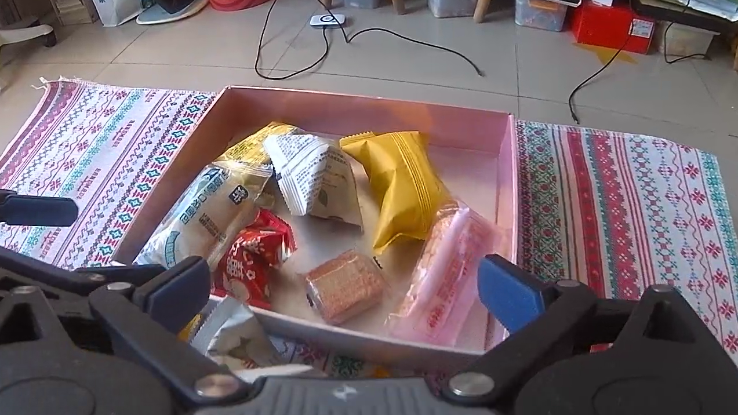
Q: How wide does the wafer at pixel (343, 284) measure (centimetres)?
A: 4.8 cm
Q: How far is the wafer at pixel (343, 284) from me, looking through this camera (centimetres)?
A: 25.5 cm
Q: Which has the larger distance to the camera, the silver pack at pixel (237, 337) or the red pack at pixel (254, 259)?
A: the red pack
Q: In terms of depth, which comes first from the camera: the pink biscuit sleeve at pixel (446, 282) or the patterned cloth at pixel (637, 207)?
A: the pink biscuit sleeve
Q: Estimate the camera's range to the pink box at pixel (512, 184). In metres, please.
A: 0.273 m
